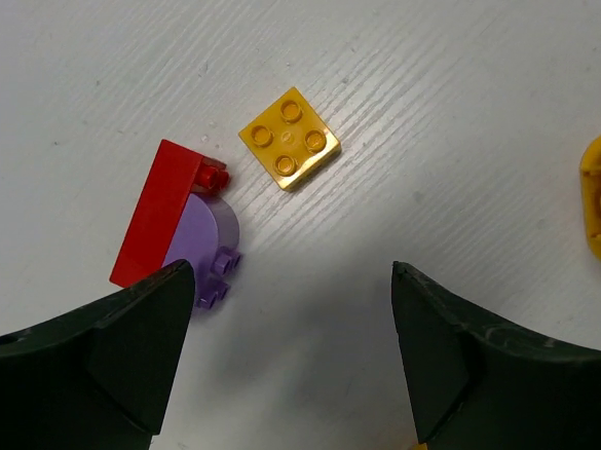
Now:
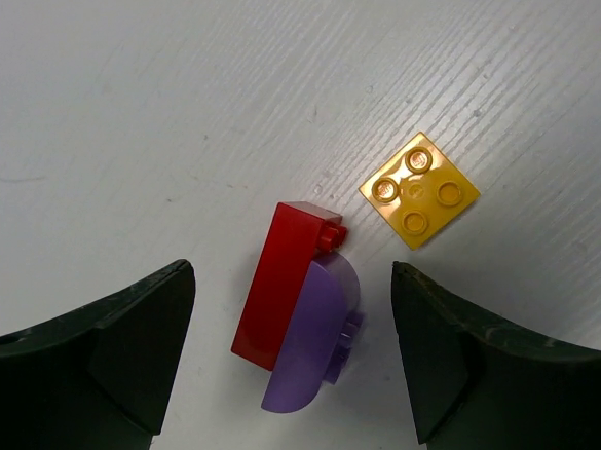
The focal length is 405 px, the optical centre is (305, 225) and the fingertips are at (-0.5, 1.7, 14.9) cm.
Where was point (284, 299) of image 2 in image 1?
[163, 229]
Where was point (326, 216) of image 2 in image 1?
[208, 155]
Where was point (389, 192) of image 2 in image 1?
[265, 138]
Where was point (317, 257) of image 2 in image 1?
[198, 194]
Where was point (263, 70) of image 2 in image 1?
[158, 24]
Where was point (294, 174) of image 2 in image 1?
[183, 123]
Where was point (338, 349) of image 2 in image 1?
[213, 281]
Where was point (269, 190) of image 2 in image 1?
[158, 137]
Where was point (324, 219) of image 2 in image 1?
[204, 156]
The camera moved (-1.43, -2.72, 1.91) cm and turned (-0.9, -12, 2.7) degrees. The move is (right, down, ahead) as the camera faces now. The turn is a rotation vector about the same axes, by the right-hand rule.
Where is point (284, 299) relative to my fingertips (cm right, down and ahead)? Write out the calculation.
Match in image 1: (163, 229)
Lens distortion: small
Corrected for the turn = (163, 229) rotated by (0.9, 12, -2.7) degrees = (253, 227)
Parallax in y = 227 - 299 = -72 px
Pixels from centre = 227 - 225 = 2 px
Depth = (focal length * move down - pixels from centre * move ahead) / parallax = (405 * (-2.72) - 2 * 1.91) / (-72) = (-1101.6 - 3.82) / (-72) = -1105.42 / (-72) = 15.4 cm
Right of the camera = (x - centre x) * depth / focal length = (284 - 305) * 15.4 / 405 = -0.8 cm
Down from the camera = (y - centre y) * depth / focal length = (299 - 225) * 15.4 / 405 = 2.8 cm
Offset = (right, down, depth) - fingertips = (-0.8, 2.8, 15.4) - (-0.5, 1.7, 14.9) = (-0.3, 1.1, 0.5) cm
Between the fingers? yes
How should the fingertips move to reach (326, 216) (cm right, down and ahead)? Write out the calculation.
Match in image 1: (208, 155)
Lens distortion: small
Corrected for the turn = (208, 155) rotated by (0.9, 12, -2.7) degrees = (291, 153)
Parallax in y = 153 - 216 = -63 px
Pixels from centre = 153 - 225 = -72 px
Depth = (focal length * move down - pixels from centre * move ahead) / parallax = (405 * (-2.72) - (-72) * 1.91) / (-63) = (-1101.6 - (-137.52)) / (-63) = -964.08 / (-63) = 15.3 cm
Right of the camera = (x - centre x) * depth / focal length = (326 - 305) * 15.3 / 405 = 0.8 cm
Down from the camera = (y - centre y) * depth / focal length = (216 - 225) * 15.3 / 405 = -0.3 cm
Offset = (right, down, depth) - fingertips = (0.8, -0.3, 15.3) - (-0.5, 1.7, 14.9) = (1.3, -2.0, 0.4) cm
Between the fingers? no
